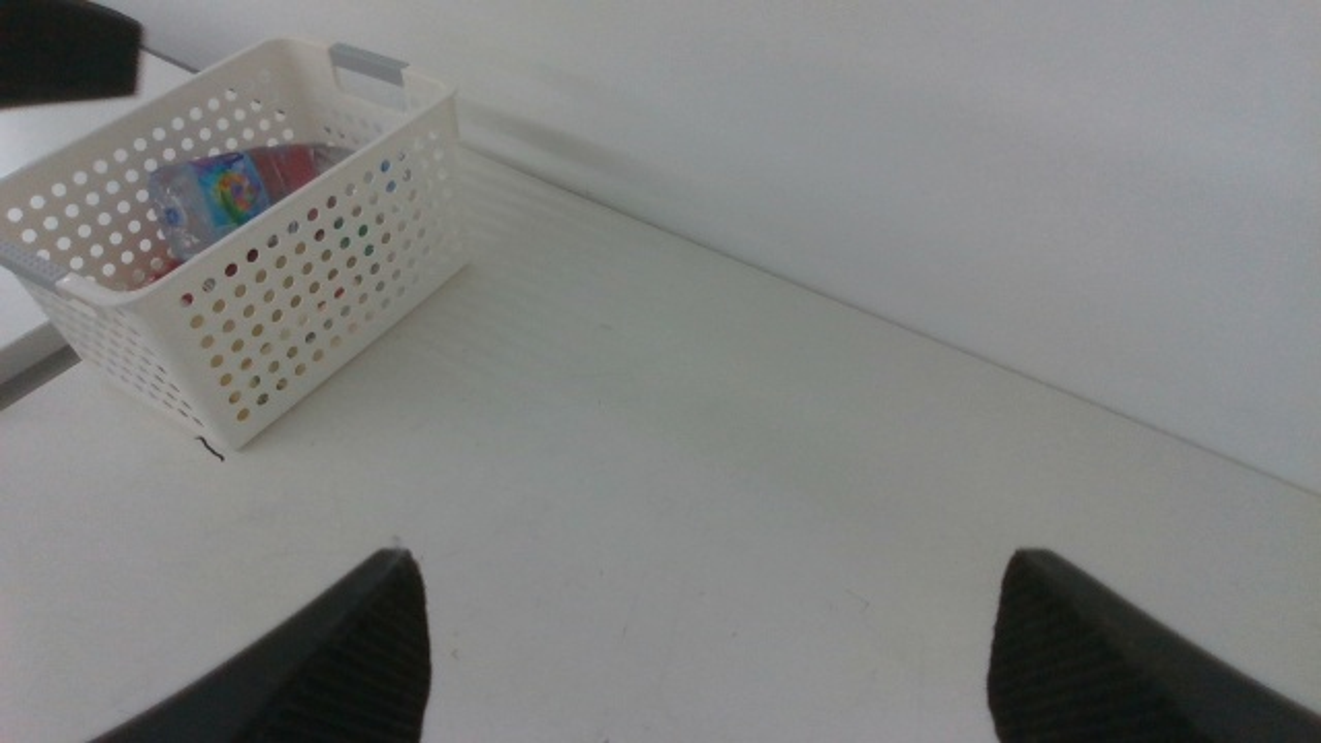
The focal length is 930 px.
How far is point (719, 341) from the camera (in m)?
0.65
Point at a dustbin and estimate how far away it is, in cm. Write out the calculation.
Position in the image: (271, 279)
Endpoints: (76, 350), (424, 74)
Size in pixels = √((424 − 76)² + (350 − 74)²) = 444 px
Actual size ≈ 28.3 cm
Distance from the camera = focal length × actual size / size in pixels = 930 × 28.3 / 444 = 59.3 cm
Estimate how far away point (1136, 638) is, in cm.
9.1
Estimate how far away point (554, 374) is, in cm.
63.2
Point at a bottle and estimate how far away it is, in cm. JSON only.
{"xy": [217, 188], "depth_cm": 63.4}
